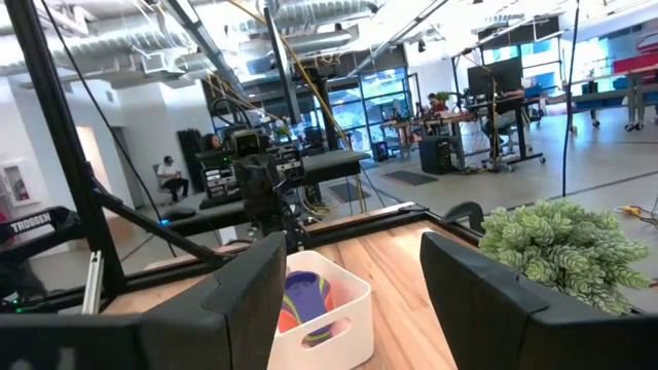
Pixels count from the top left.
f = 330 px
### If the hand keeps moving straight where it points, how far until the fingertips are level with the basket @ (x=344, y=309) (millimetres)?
Around 191 mm

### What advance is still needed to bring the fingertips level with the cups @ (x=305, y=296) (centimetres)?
Around 23.5 cm

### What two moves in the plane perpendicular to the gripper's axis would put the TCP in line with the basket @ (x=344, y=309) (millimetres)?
Right: 7 mm, down: 192 mm

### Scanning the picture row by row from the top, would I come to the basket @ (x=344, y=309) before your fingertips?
No

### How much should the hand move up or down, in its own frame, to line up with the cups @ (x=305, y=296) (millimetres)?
Down: 210 mm

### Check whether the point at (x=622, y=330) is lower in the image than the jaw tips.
Yes

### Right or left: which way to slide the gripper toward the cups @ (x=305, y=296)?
Left

